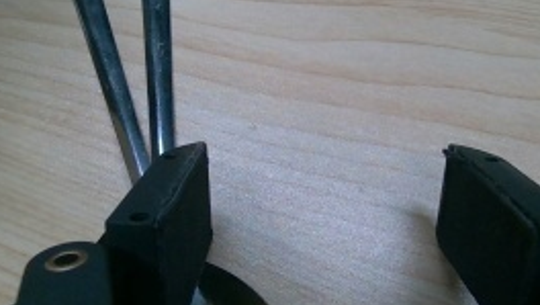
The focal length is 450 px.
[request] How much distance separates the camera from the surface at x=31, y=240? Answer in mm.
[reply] 108 mm.
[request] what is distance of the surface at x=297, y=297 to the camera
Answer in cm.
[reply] 9.9 cm.
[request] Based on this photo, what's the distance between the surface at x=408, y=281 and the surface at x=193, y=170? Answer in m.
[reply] 0.055 m.
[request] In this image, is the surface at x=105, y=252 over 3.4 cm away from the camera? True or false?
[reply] True.
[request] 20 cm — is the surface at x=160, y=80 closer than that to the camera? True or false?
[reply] True.
